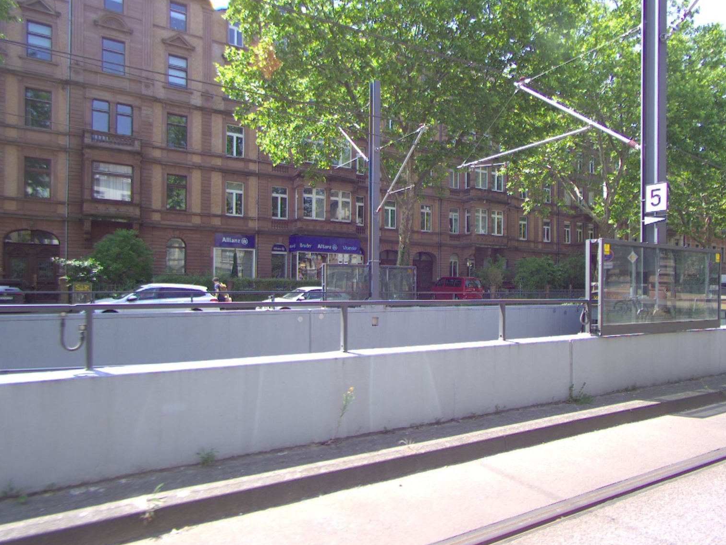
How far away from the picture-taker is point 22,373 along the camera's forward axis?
9.48 m

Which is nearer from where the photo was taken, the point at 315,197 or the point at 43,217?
the point at 43,217

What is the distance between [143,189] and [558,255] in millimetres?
32366

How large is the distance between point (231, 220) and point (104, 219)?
736 centimetres

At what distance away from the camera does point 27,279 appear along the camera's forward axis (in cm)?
2628

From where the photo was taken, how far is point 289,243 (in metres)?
32.4

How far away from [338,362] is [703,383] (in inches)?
335

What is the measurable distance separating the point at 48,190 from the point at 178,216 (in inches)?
266

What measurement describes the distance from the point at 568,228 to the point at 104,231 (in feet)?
137

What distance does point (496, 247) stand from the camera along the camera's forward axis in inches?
1669

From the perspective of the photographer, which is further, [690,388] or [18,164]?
[18,164]

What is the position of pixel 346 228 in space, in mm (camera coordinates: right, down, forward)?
(-1158, -3057, 34114)

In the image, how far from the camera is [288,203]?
33212 mm

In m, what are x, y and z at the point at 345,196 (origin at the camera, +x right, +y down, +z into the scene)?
(-1.26, -5.29, 34.36)

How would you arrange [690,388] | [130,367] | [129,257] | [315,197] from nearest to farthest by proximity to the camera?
[690,388] → [130,367] → [129,257] → [315,197]

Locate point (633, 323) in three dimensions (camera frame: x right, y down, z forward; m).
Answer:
(3.65, 0.66, 6.30)

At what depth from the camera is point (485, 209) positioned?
4116 centimetres

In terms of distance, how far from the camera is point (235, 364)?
38.0ft

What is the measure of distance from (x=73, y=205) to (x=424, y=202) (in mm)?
26261

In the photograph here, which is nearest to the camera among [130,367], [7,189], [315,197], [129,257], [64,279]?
[130,367]

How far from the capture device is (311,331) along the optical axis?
12.6m

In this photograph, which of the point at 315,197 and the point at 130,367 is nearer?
the point at 130,367

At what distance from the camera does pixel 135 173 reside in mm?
27428
